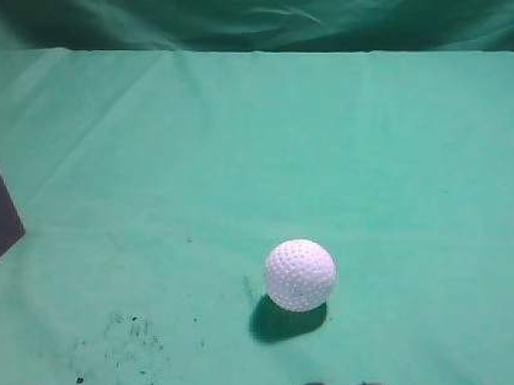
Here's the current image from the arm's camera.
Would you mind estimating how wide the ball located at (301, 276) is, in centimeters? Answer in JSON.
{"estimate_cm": 4.0}
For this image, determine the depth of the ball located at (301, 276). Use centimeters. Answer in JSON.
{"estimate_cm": 31.9}
